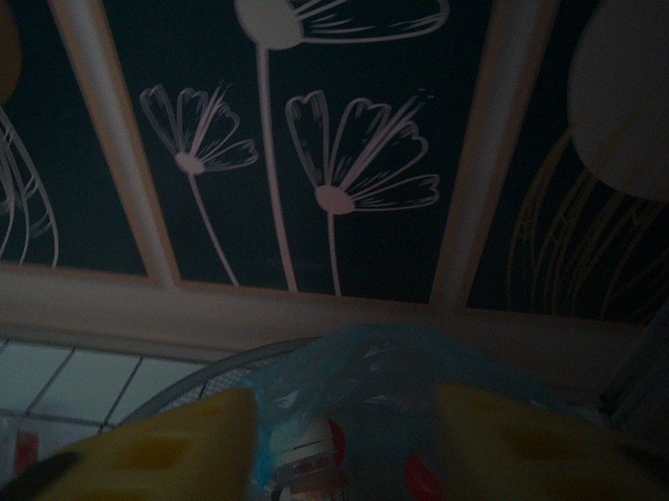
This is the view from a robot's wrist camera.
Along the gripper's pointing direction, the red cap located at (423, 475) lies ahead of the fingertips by 7.0 centimeters.
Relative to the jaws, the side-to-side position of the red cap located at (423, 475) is 4.4 centimeters to the right.
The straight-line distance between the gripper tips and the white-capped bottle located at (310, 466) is 11.8 centimeters.
